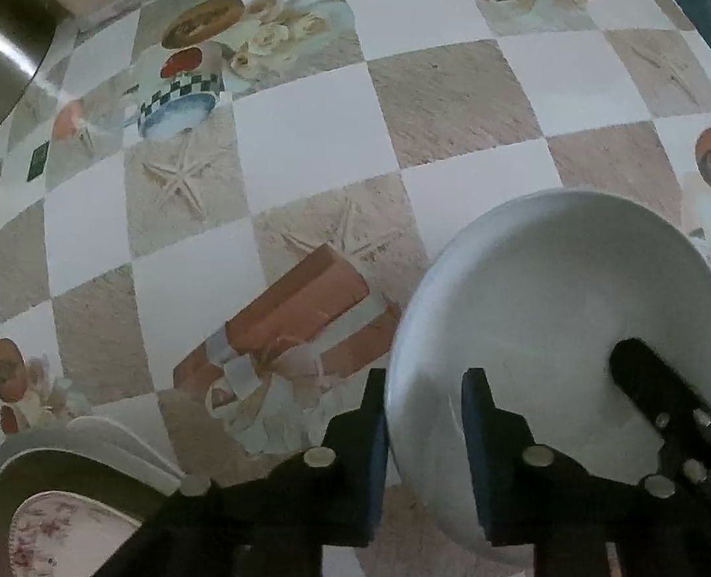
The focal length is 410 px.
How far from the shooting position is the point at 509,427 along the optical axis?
8.8 centimetres

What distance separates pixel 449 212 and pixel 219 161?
10.8 cm

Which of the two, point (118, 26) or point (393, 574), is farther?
point (118, 26)

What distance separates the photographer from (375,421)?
0.323ft

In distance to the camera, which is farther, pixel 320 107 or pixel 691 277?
pixel 320 107

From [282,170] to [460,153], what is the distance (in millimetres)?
78

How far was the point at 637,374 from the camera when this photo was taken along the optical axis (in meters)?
0.113

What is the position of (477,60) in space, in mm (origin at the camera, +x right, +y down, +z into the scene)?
(55, -111, 167)

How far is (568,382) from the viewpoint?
127 millimetres

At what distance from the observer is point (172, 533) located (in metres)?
0.065

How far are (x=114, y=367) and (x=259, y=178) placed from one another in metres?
0.116

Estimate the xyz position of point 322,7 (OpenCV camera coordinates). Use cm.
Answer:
(-2.4, -15.1, 18.2)

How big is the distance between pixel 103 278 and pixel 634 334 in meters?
0.238

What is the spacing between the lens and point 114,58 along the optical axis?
0.197m

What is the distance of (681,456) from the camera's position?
8.1cm

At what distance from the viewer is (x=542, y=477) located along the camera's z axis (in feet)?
0.228

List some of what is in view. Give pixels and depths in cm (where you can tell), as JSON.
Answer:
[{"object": "floral plate", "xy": [54, 523]}, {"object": "white bowl", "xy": [563, 300], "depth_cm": 12.5}]
